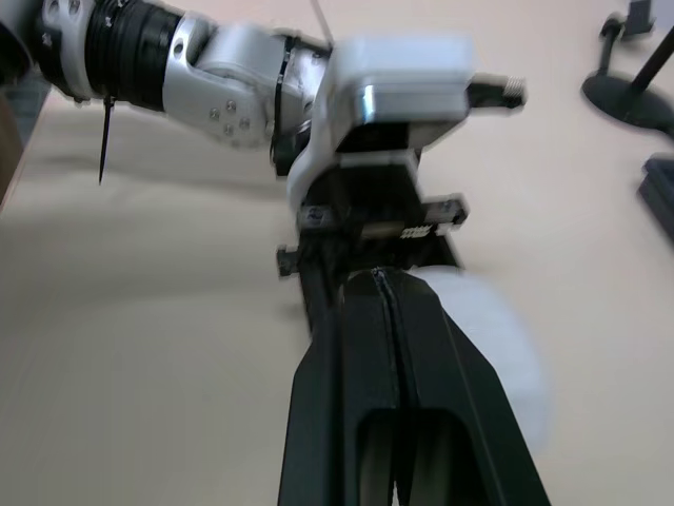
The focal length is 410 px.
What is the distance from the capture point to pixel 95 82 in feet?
0.70

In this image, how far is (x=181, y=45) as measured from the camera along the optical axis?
204 millimetres

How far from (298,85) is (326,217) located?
0.08 m

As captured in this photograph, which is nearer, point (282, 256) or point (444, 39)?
point (444, 39)

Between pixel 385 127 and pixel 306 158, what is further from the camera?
pixel 306 158

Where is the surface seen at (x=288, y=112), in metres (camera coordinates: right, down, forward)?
(-0.027, -0.074, 0.214)

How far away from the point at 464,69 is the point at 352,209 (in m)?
0.06

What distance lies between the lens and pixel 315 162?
0.17 metres

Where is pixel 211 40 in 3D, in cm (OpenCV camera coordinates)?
(-6.7, -11.1, 21.2)

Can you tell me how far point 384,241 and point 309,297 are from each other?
0.04 meters

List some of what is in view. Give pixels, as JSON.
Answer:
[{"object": "case", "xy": [495, 337]}]

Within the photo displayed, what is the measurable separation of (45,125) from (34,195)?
0.06 meters

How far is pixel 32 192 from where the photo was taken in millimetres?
249

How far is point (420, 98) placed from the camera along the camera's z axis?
0.412ft

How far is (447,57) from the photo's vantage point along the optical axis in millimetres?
125

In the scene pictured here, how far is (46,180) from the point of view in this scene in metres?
0.25

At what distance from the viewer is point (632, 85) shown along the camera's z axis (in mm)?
393

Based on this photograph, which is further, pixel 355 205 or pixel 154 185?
pixel 154 185
